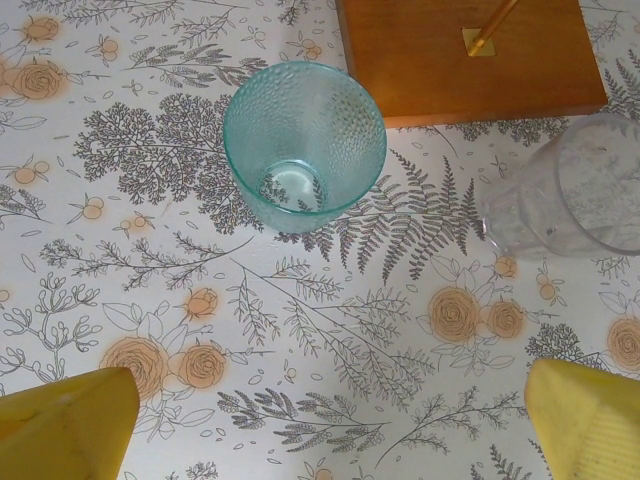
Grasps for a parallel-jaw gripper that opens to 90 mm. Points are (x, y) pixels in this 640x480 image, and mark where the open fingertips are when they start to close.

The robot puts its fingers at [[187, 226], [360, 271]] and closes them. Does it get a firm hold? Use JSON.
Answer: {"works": false, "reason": "slips"}

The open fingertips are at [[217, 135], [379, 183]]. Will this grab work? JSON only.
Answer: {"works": true}

